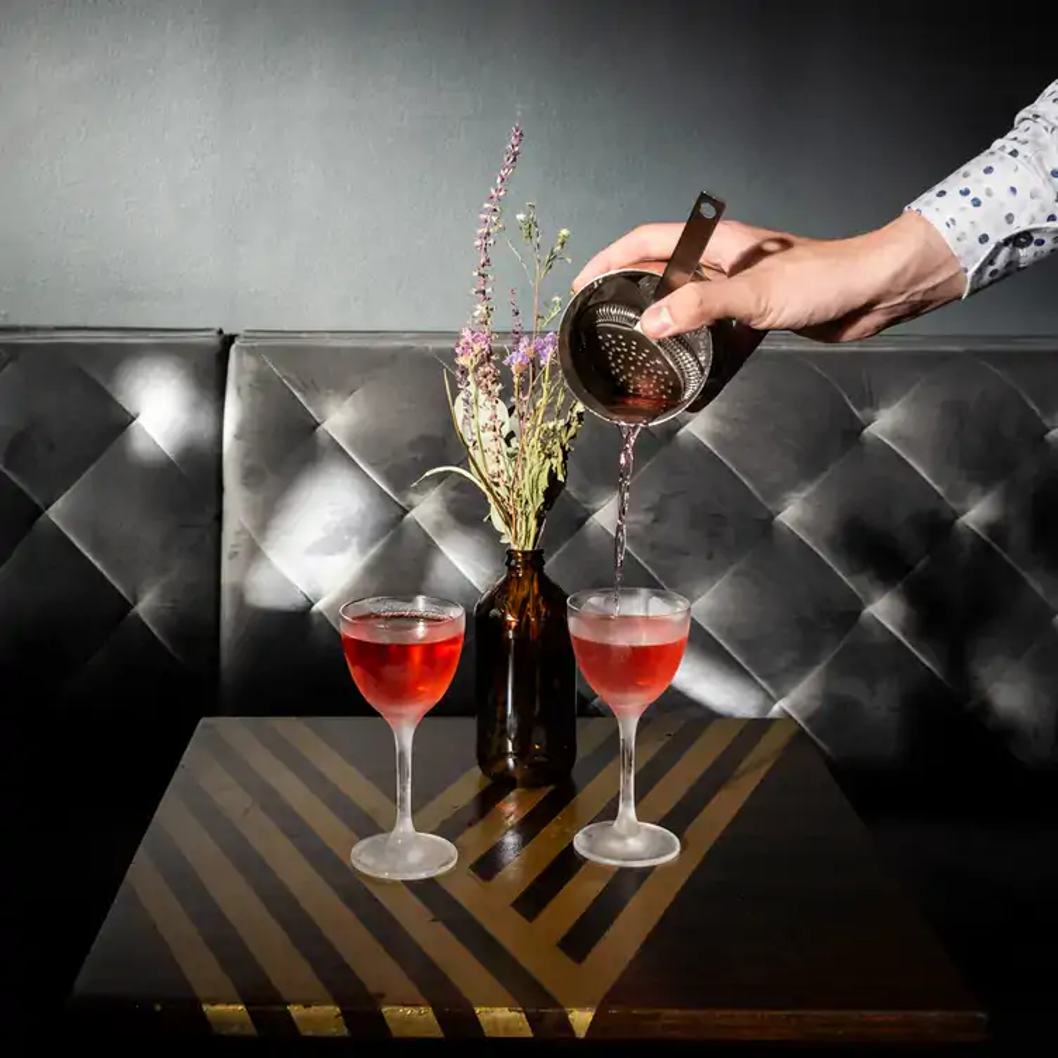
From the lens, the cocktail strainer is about 1.175 meters away.
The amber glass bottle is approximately 0.056 meters in width.
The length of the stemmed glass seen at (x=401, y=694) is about 0.147 meters.
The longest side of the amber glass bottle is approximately 0.132 meters.
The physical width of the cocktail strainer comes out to 0.087 meters.
